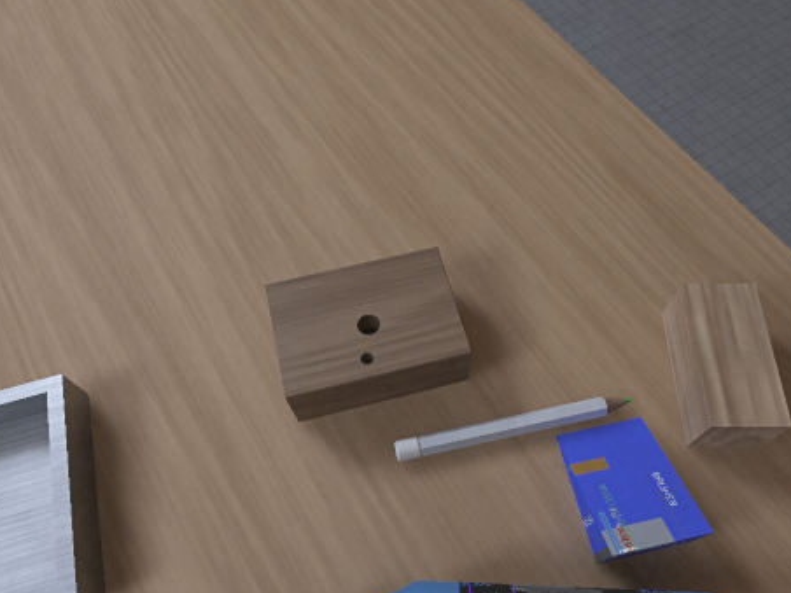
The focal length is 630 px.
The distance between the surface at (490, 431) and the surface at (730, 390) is 11 centimeters.
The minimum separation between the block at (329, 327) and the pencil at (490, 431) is 2 centimeters.
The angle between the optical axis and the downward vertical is 30 degrees.
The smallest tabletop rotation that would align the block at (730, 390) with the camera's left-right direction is 89 degrees.
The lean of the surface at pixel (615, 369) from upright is 90 degrees.
